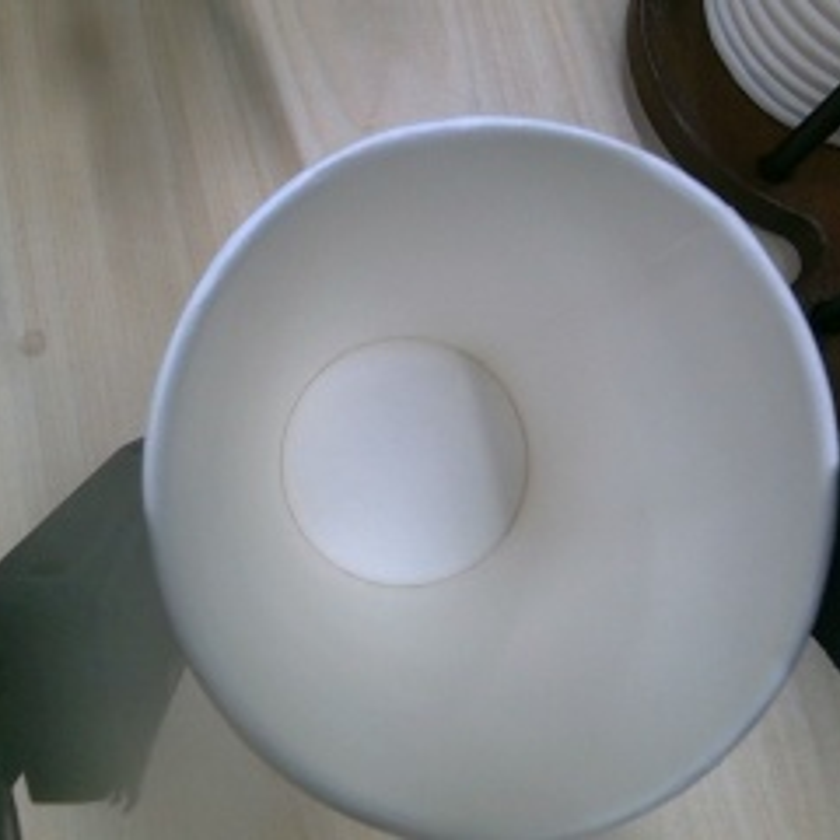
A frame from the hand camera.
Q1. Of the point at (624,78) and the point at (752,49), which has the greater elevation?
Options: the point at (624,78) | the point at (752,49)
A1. the point at (752,49)

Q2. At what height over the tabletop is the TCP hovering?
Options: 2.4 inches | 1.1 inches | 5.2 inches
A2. 2.4 inches

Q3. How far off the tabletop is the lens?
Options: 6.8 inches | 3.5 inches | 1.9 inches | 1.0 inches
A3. 6.8 inches

